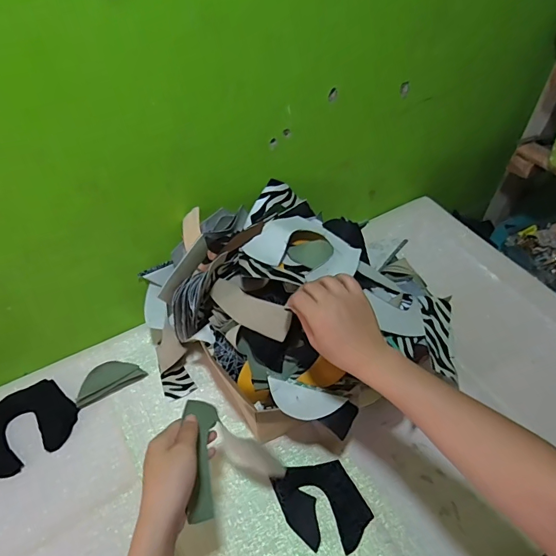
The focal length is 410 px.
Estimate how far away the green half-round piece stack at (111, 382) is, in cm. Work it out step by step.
Edge pixels: (75, 404), (144, 370)
Real span ≈ 12.9 cm
Span in pixels = √((144 − 75)² + (404 − 370)²) = 77 px
Depth = focal length × real span ÷ span in pixels = 410 × 12.9 ÷ 77 = 68.7 cm
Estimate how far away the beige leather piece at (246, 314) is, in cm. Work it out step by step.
Edge pixels: (212, 286), (287, 333)
Real span ≈ 12.3 cm
Span in pixels = √((287 − 212)² + (333 − 286)²) = 89 px
Depth = focal length × real span ÷ span in pixels = 410 × 12.3 ÷ 89 = 56.7 cm
